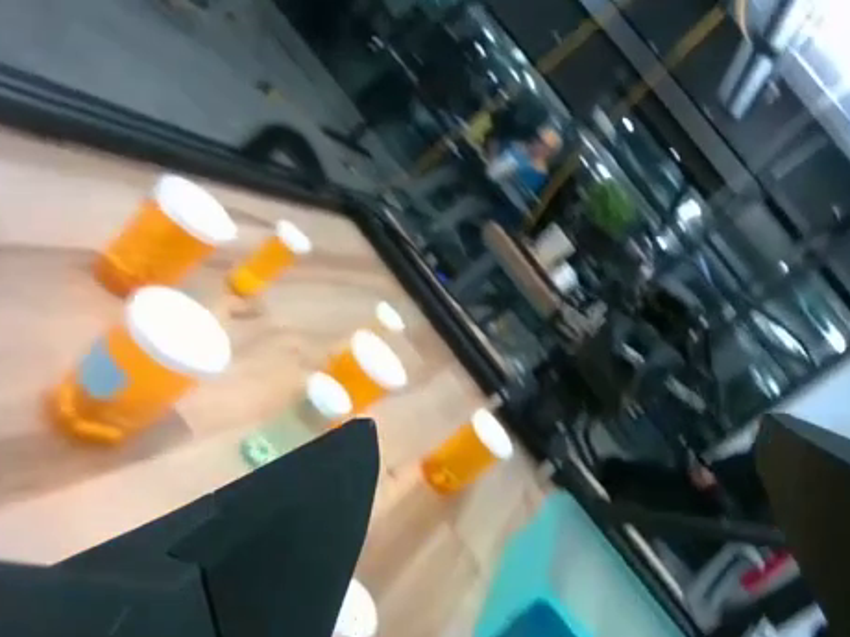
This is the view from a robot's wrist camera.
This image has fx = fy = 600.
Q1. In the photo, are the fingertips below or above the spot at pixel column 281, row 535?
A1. above

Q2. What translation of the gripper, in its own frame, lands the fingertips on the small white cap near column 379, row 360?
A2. left 9.7 cm / down 9.3 cm / forward 26.8 cm

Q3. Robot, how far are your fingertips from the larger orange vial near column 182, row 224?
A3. ~29.0 cm

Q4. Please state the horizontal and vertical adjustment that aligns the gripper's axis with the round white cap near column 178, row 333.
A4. left 14.8 cm / down 2.7 cm

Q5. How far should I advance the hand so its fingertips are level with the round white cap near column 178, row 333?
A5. ~13.4 cm

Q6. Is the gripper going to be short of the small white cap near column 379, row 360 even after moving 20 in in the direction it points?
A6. no

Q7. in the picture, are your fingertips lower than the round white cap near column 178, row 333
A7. yes

